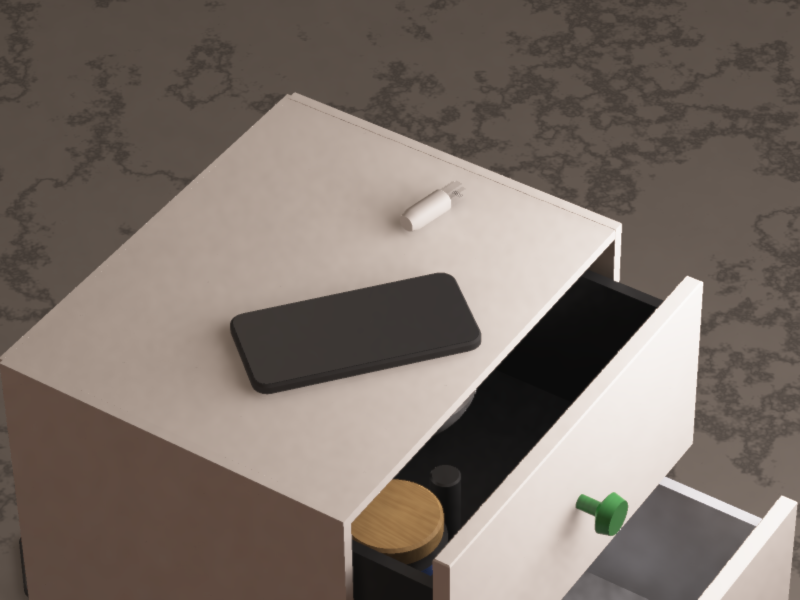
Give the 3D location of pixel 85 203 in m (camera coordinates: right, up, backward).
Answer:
(-0.296, 0.091, -3.131)

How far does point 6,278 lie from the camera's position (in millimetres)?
3051

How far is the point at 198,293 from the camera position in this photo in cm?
208.8

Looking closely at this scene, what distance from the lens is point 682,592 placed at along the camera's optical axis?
2.279 meters

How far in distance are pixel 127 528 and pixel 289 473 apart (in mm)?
150

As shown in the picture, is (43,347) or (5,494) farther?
(5,494)

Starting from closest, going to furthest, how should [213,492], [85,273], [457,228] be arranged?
1. [213,492]
2. [457,228]
3. [85,273]

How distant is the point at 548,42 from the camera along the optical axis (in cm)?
330.9

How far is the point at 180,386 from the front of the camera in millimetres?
2024

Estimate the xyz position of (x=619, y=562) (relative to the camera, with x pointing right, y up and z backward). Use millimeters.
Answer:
(152, -182, -2299)

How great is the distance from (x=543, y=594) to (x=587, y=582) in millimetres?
255

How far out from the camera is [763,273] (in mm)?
3044

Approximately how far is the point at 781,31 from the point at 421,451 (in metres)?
1.237

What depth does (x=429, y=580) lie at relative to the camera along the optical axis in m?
1.951

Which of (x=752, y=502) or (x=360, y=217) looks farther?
(x=752, y=502)

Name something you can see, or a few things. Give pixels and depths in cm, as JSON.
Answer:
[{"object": "phone", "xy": [354, 333], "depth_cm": 204.6}]

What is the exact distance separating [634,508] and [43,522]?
380mm

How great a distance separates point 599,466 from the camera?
206.8 centimetres
